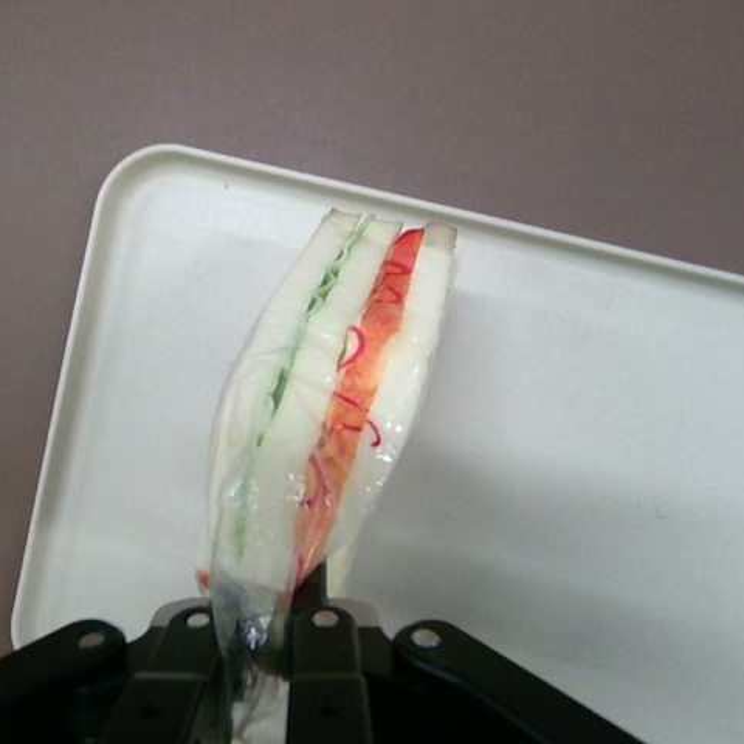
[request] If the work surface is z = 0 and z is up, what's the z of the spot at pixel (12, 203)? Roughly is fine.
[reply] 0 inches.
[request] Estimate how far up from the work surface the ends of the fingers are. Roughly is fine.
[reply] 5 inches.
